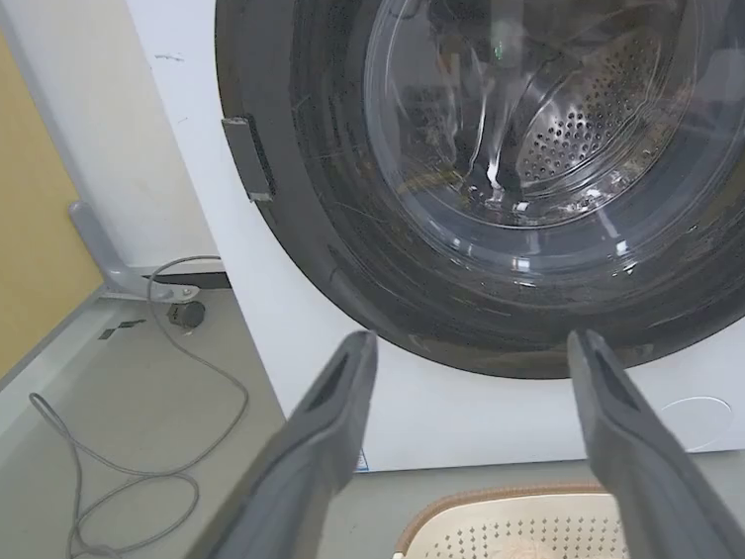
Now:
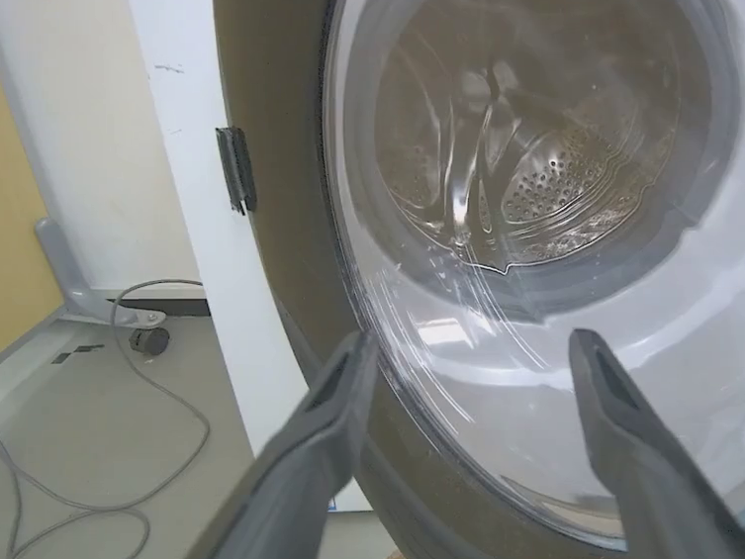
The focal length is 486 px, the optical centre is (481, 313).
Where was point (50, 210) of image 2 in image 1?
[81, 192]
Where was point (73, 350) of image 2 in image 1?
[117, 326]
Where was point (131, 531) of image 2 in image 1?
[182, 494]
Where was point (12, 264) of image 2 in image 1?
[50, 248]
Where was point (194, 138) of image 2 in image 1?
[201, 126]
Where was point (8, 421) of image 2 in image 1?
[63, 397]
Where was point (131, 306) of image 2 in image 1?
[166, 281]
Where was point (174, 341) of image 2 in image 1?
[209, 313]
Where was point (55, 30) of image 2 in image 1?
[65, 13]
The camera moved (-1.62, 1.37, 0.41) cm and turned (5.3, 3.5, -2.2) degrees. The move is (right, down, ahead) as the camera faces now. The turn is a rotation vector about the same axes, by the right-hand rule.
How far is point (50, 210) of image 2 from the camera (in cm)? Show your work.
In image 1: (81, 192)
Lens distortion: too large to triangulate
Depth by eye ≈ 89.2 cm
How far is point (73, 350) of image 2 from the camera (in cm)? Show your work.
In image 1: (117, 326)
Lens distortion: too large to triangulate
Depth by eye ≈ 95.5 cm
